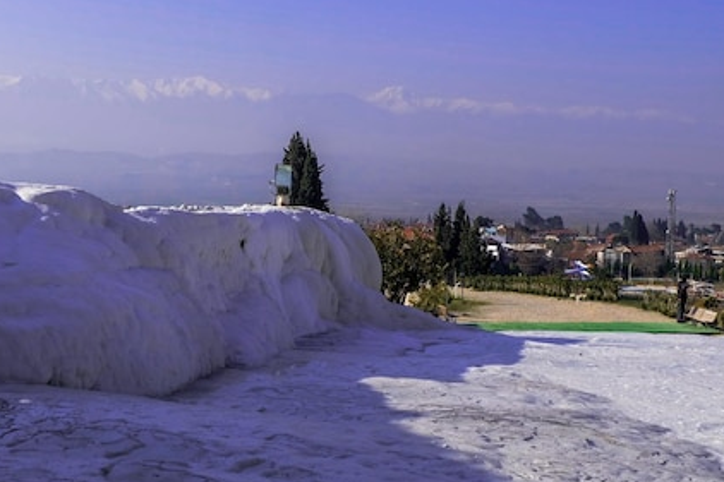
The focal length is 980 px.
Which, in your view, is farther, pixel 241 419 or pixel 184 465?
pixel 241 419

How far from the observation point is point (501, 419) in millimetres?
6879

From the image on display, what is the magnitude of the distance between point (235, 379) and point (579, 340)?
7343 mm

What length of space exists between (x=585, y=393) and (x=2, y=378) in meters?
5.14

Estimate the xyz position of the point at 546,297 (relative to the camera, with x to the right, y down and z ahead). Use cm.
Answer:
(535, 165, 2869)

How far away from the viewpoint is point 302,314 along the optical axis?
12.0 metres

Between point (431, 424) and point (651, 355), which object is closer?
point (431, 424)

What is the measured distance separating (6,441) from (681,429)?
16.7 ft

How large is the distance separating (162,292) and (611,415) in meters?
3.80

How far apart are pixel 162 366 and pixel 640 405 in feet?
13.3

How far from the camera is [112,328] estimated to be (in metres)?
6.91

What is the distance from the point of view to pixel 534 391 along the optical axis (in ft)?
28.1

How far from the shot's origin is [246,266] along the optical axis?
11.1 metres

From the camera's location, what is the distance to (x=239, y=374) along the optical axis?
27.7 ft

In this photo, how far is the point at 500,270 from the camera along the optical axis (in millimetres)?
45585

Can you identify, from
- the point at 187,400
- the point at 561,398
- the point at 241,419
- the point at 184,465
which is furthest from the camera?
the point at 561,398

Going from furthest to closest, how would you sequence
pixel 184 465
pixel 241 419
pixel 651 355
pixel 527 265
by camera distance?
pixel 527 265
pixel 651 355
pixel 241 419
pixel 184 465

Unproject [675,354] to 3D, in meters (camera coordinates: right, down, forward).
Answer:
(3.96, 1.43, 12.54)

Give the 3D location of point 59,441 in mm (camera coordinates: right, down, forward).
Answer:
(-1373, 911, 4419)

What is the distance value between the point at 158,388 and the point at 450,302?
61.2 feet

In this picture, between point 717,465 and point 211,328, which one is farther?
point 211,328

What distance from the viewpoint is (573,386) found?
922cm

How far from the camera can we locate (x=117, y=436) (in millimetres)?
4612
